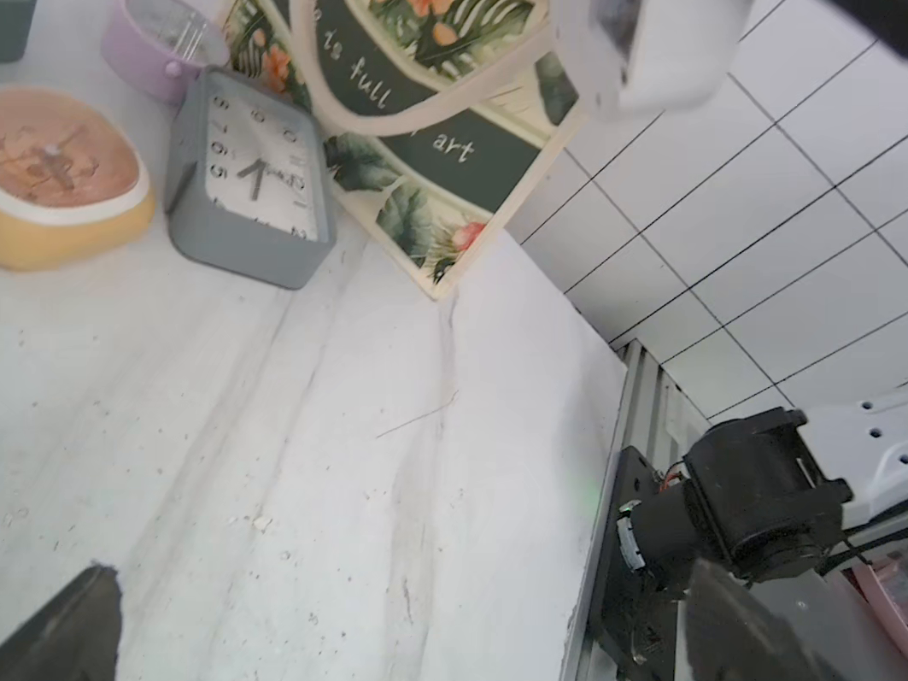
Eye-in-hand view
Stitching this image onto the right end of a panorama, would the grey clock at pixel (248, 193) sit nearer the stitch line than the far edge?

yes

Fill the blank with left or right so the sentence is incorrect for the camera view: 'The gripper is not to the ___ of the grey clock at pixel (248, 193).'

right

